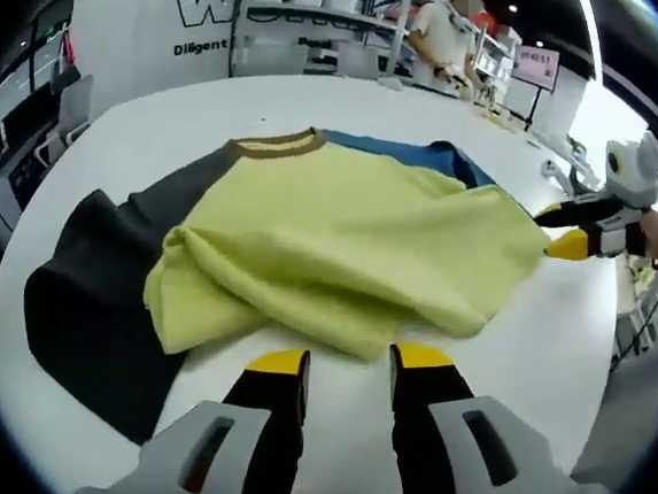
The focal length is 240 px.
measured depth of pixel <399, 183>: 10.1 inches.
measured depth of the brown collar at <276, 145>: 10.9 inches.
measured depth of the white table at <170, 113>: 15.2 inches.
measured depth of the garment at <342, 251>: 5.5 inches.
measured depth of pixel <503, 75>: 103.1 inches.
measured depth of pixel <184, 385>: 3.9 inches.
